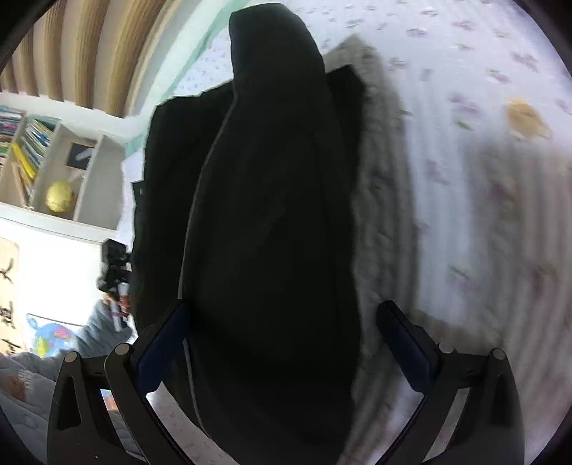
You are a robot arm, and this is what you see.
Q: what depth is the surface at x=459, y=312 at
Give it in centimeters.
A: 8 cm
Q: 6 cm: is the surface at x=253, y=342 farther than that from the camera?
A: yep
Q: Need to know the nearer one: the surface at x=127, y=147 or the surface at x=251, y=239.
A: the surface at x=251, y=239
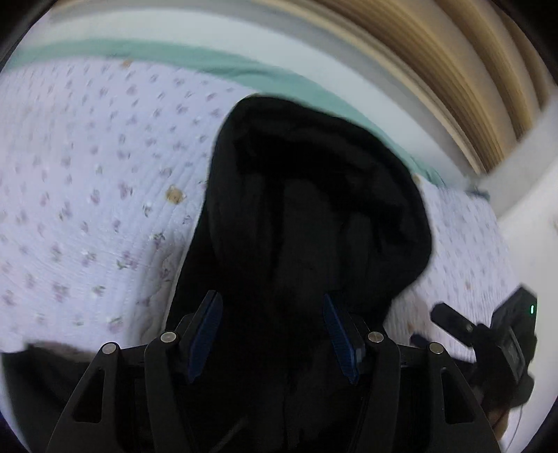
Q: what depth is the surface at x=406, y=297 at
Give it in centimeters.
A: 24 cm
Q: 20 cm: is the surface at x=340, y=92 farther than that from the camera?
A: yep
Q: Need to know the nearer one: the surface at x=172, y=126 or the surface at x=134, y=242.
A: the surface at x=134, y=242
